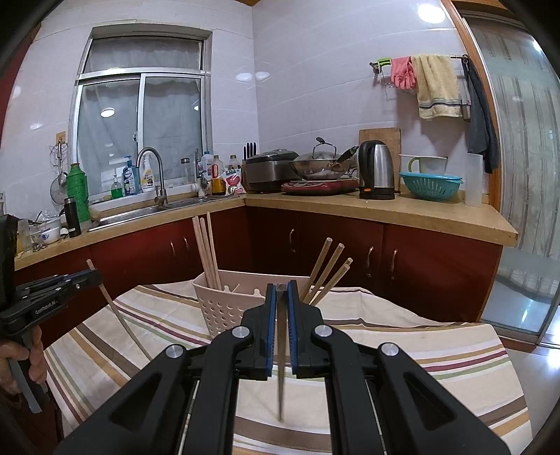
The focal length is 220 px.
Question: how much further back is pixel column 220, row 156 compared to pixel column 193, row 237
Answer: 0.489 metres

Question: Is pixel column 349, row 176 less than 0.8 metres out from the lens? Reply YES or NO.
Answer: NO

Question: Find the depth of pixel column 299, row 398.
Answer: 0.252 metres

Question: distance camera pixel column 348, row 113
Answer: 1.106 metres

Question: Tell me how far into the scene pixel column 327, row 217 sits, measured from the camera.
Answer: 0.738 metres

Question: Estimate how far from the lens pixel column 203, row 82 is.
Answer: 1.395 metres

Question: Say how far pixel column 299, row 398 is from pixel column 348, row 113.
Answer: 1.361 metres

